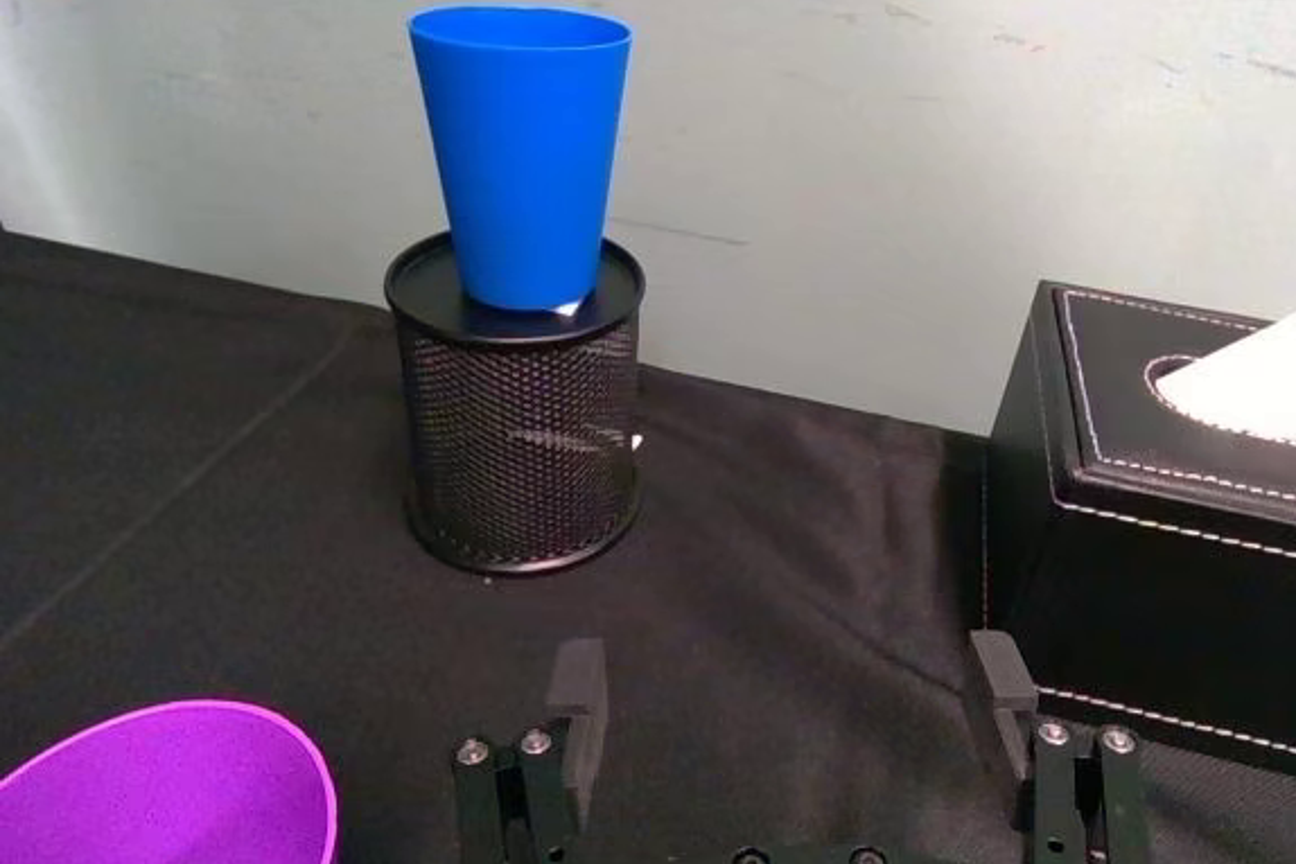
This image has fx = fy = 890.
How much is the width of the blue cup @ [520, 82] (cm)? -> 5.0cm
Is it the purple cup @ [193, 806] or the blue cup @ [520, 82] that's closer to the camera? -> The purple cup
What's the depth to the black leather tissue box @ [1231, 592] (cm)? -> 24.0cm
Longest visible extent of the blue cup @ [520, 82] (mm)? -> 95mm
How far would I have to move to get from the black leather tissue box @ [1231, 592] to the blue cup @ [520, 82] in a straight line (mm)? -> 234mm
